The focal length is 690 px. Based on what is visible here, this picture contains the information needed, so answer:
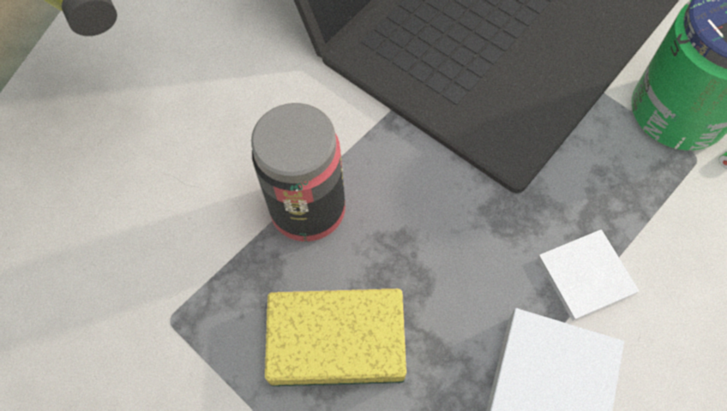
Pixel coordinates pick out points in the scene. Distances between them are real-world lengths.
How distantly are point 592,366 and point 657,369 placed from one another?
66 mm

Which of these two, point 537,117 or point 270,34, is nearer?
point 537,117

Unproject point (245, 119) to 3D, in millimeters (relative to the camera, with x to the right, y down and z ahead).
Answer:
(-107, -78, 627)

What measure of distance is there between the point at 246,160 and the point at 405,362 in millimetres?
225

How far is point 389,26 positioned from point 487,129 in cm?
14.2

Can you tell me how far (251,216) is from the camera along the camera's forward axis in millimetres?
586

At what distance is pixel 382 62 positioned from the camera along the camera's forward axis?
63.7cm

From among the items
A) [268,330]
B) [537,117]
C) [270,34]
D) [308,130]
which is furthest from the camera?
[270,34]

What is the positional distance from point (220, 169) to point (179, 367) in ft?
0.570

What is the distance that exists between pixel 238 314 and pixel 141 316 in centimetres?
7.8

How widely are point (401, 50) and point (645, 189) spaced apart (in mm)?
249

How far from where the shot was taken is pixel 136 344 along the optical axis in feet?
1.773

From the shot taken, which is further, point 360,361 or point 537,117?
point 537,117

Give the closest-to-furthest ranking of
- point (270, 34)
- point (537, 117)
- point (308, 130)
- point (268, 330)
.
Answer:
point (308, 130) → point (268, 330) → point (537, 117) → point (270, 34)

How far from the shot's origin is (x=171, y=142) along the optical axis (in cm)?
61.8

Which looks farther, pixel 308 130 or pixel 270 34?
pixel 270 34

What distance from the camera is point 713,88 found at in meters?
0.522

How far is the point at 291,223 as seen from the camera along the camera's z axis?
1.767 feet

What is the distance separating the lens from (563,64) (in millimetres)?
633

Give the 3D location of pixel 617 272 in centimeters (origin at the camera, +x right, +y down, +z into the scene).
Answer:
(20.3, 5.4, 55.0)

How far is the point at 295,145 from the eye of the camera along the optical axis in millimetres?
476

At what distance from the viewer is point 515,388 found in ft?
1.615

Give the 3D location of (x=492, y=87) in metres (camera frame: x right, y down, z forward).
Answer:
(0.117, -0.106, 0.623)
